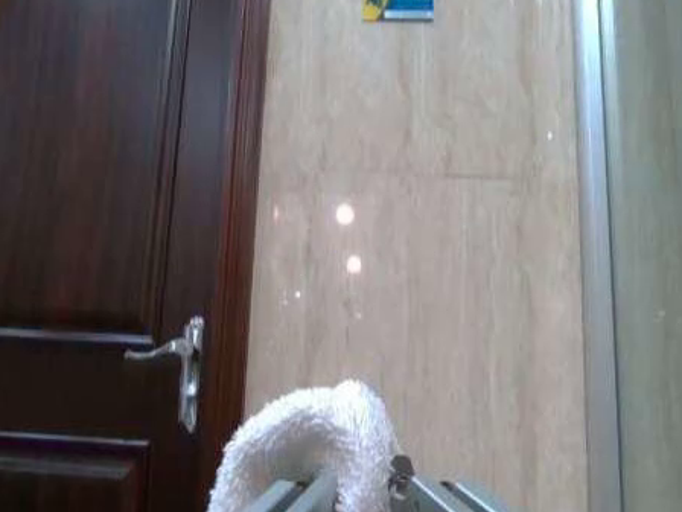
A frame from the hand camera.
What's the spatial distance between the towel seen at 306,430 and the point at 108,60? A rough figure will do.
Roughly 101 centimetres

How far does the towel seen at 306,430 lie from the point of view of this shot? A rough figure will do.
Roughly 19 centimetres

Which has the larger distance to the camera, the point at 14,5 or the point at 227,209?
The point at 14,5

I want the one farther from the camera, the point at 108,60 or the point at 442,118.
The point at 108,60

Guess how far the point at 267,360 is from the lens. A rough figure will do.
Roughly 77 centimetres

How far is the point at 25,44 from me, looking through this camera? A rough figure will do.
Roughly 104 centimetres

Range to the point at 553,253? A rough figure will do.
Roughly 79 centimetres

